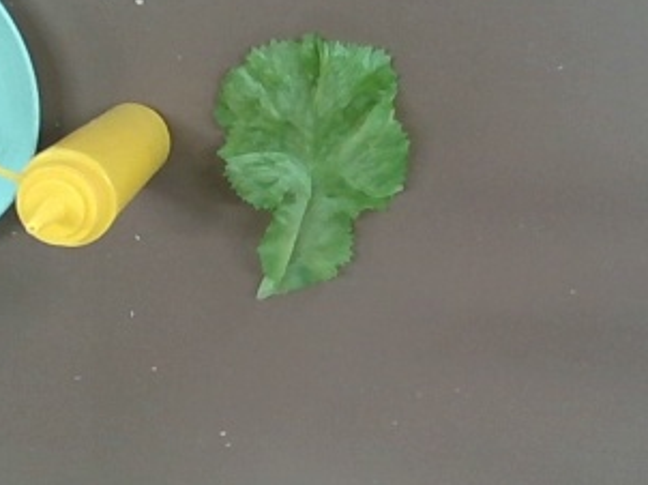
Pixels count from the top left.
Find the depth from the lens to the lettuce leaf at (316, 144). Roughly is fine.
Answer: The distance from the camera to the lettuce leaf at (316, 144) is 20 in.
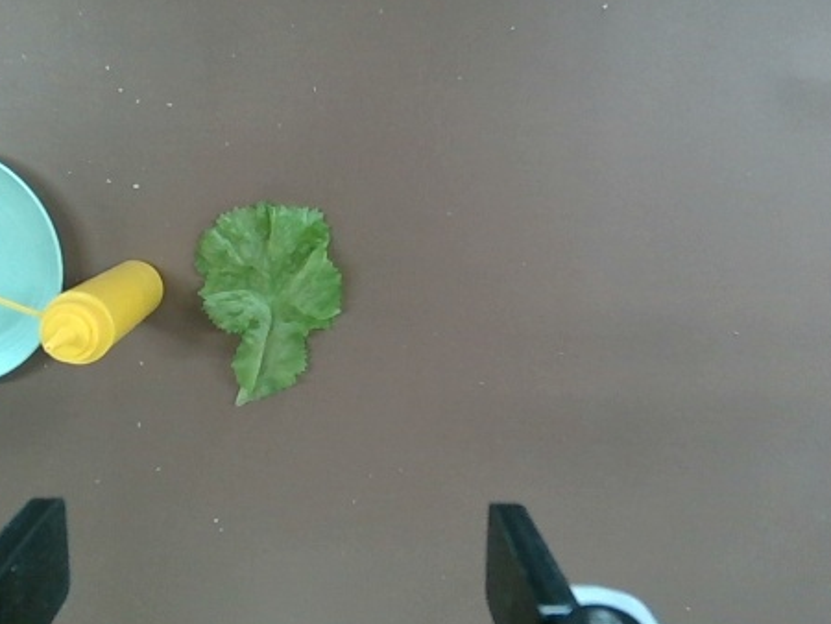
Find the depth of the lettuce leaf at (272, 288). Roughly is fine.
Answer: The distance from the camera to the lettuce leaf at (272, 288) is 23 in.
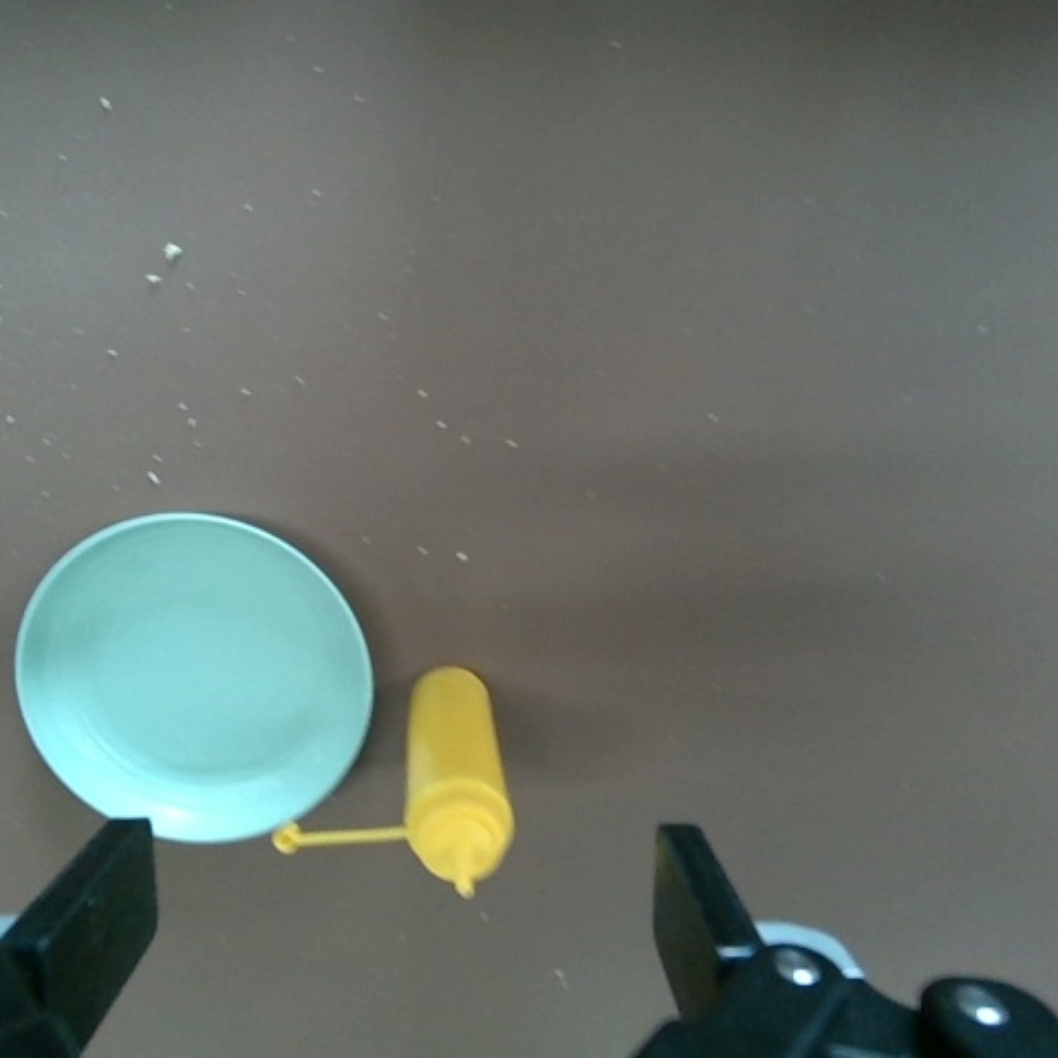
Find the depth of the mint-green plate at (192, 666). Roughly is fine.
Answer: The distance from the camera to the mint-green plate at (192, 666) is 20 in.
